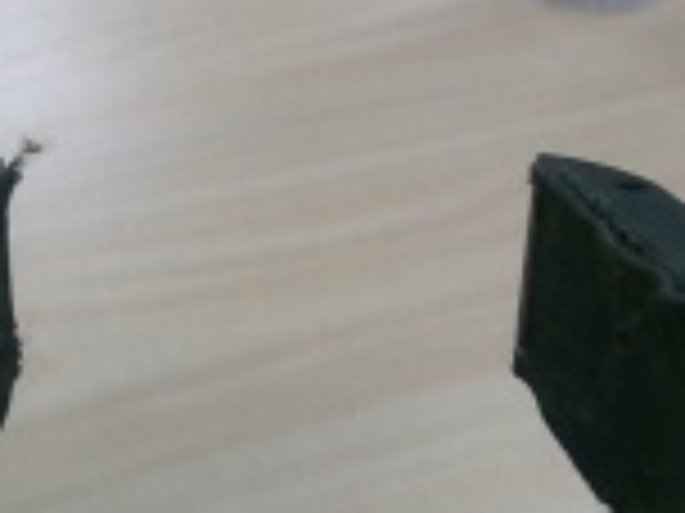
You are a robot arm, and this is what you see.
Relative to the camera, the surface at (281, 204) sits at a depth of 26.0 cm.
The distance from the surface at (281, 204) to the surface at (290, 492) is 8.5 cm.
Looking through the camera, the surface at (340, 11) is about 33.1 cm away.
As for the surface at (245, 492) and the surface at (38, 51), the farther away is the surface at (38, 51).
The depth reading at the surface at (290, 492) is 20.1 cm.
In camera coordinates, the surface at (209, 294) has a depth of 23.5 cm.
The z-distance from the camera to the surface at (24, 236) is 24.3 cm.
